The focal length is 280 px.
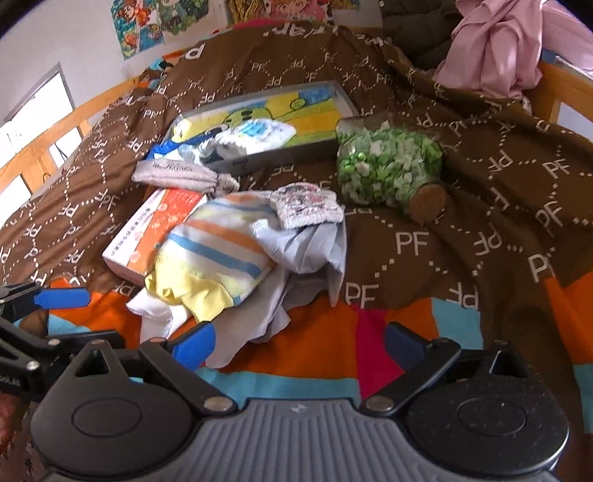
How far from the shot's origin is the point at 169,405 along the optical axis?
0.160 ft

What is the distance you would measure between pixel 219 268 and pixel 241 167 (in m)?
0.193

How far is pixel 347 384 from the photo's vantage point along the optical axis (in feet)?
0.571

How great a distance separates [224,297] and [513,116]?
381mm

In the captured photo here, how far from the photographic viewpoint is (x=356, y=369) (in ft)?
0.588

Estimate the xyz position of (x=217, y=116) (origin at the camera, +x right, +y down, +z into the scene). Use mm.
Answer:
(-183, -314, 534)

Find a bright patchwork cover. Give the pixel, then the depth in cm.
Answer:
(333, 356), 18.9 cm

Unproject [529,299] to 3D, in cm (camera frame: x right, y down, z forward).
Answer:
(16.9, 3.0, 14.8)

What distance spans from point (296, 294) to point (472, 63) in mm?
469

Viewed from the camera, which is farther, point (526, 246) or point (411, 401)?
point (526, 246)

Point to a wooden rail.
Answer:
[55,125]

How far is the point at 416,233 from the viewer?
253 millimetres

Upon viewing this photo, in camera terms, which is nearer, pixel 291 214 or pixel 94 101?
pixel 291 214

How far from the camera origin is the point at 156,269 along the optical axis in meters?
0.239

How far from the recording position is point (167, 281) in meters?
0.234

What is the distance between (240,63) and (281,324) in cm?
63.8

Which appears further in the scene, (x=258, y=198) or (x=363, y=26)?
(x=363, y=26)

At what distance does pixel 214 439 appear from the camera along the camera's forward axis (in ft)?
0.136

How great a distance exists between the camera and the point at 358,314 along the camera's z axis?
0.213 metres
